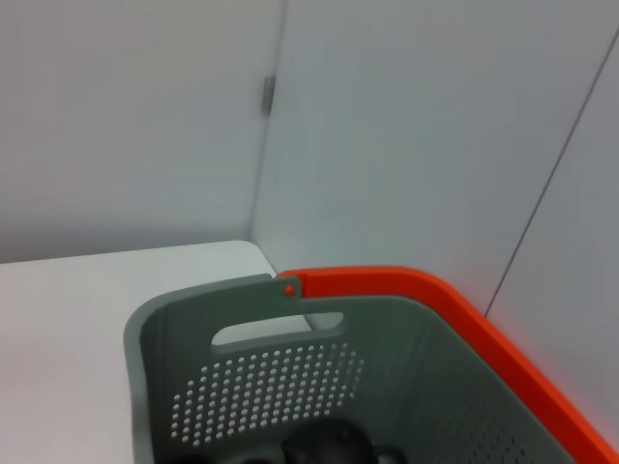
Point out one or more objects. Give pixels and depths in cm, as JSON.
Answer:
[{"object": "storage bin", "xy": [319, 388], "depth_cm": 51.0}]

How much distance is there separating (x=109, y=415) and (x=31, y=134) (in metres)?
0.320

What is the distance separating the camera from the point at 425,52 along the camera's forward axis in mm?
493

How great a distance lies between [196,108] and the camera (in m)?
0.702

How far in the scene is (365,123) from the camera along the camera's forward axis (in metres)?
0.578

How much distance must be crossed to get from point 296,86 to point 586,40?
1.277ft

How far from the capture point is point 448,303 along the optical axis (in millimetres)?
472

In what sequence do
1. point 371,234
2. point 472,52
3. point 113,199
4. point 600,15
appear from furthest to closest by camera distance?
point 113,199, point 371,234, point 472,52, point 600,15

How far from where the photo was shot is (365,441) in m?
0.506

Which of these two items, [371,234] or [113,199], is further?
[113,199]

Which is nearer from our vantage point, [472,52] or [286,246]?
[472,52]

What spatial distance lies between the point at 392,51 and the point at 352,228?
0.183 metres

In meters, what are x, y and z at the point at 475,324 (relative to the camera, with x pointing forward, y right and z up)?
(0.445, 0.121, -0.068)

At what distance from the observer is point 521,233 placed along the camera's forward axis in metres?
0.419

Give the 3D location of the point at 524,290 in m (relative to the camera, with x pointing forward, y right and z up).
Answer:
(0.422, 0.150, -0.040)

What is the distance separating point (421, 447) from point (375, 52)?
363 mm

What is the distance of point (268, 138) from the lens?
30.20 inches

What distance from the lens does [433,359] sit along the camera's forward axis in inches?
19.48
